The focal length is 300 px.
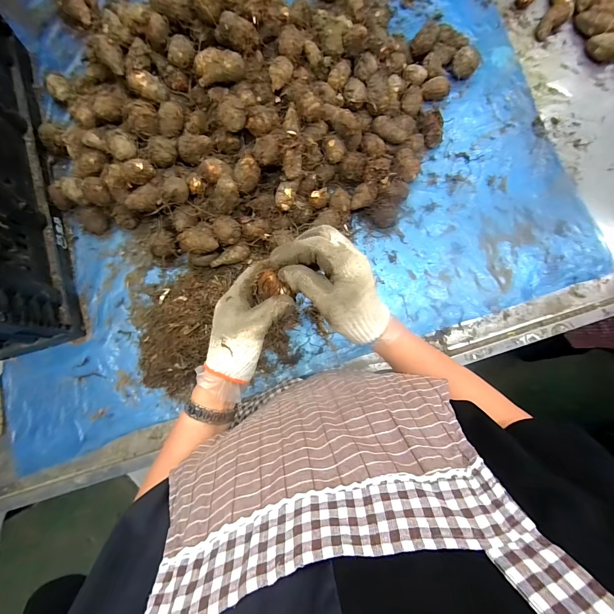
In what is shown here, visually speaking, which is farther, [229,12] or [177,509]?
[229,12]

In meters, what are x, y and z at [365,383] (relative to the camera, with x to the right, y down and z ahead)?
(0.061, 0.080, 0.313)

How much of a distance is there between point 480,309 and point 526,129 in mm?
376

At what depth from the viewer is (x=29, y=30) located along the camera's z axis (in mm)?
593

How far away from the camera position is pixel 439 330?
54.4cm

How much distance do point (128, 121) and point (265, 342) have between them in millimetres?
418

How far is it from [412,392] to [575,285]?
501mm

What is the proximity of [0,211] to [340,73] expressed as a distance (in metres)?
0.57

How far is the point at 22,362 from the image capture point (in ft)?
1.72

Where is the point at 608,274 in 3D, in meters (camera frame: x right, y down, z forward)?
(0.563, -0.060, 0.562)

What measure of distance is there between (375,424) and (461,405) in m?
0.10

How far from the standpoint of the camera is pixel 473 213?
577 mm

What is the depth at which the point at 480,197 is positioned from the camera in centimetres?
57.8

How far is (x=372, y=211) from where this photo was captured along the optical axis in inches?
21.47

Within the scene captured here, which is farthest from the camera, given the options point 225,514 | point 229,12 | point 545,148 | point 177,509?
point 545,148

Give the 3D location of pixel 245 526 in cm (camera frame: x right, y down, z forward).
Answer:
(-4.0, 14.3, 19.5)

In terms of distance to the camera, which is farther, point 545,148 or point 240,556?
point 545,148

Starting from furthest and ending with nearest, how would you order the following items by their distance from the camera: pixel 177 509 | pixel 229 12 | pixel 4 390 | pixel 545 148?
pixel 545 148
pixel 4 390
pixel 229 12
pixel 177 509

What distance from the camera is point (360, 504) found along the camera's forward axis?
0.20 metres

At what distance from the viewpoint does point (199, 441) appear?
0.32m

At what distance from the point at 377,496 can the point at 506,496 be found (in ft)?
0.26

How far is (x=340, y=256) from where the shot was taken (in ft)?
0.95

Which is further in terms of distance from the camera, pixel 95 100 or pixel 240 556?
pixel 95 100
